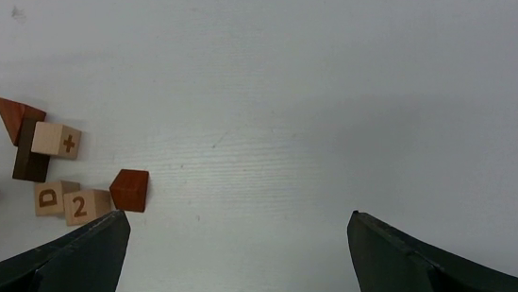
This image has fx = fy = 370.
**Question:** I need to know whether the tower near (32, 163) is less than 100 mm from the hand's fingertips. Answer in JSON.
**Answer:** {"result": false}

